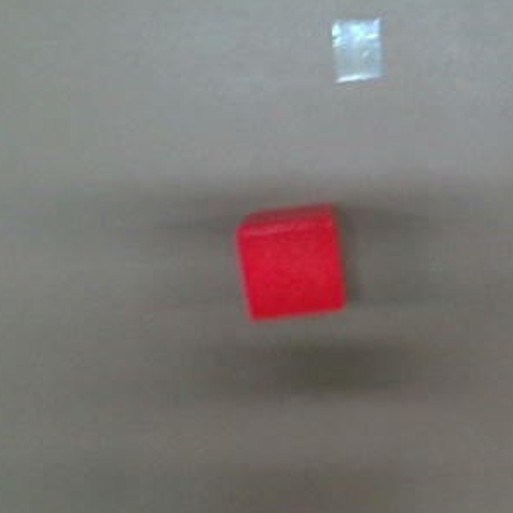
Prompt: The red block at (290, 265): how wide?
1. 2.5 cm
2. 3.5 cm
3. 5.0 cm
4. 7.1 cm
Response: 3

